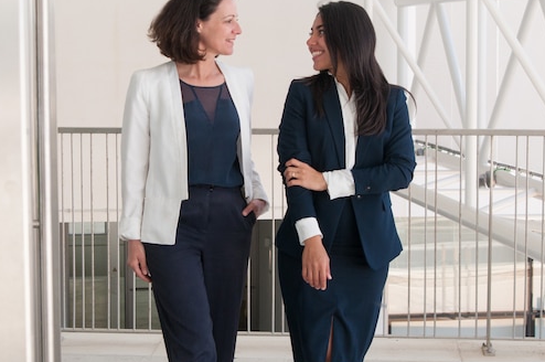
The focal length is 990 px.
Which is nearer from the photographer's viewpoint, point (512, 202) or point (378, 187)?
point (378, 187)

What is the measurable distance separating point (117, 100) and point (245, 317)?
13.5 ft

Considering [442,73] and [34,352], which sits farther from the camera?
[442,73]

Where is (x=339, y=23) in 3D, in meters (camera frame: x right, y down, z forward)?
(0.20, -0.46, 2.90)

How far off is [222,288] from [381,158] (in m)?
0.65

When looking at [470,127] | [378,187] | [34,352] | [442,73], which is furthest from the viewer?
[442,73]

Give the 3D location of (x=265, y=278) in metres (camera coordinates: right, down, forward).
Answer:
(-0.11, 1.50, 15.14)

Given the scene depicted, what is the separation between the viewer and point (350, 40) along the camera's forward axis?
9.49 ft

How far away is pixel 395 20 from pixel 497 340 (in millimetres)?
10936

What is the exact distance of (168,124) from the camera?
3.01 meters

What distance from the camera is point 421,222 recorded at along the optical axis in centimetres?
1631

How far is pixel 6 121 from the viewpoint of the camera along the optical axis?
1.63 m

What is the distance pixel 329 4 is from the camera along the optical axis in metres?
2.94

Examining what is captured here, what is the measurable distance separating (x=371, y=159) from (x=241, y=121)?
43cm

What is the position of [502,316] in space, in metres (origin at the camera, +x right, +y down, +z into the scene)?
(2.64, 1.55, 11.28)

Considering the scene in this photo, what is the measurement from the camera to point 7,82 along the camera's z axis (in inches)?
64.4

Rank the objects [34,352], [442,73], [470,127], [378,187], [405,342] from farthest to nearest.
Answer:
[442,73]
[470,127]
[405,342]
[378,187]
[34,352]

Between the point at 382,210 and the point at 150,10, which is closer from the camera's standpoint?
the point at 382,210

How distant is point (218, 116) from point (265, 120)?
10.2 meters

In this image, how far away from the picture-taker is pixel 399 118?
9.87ft

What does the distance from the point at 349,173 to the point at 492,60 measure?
12304mm

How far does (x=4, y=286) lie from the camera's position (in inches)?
65.1

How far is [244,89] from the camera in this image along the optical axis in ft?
10.4
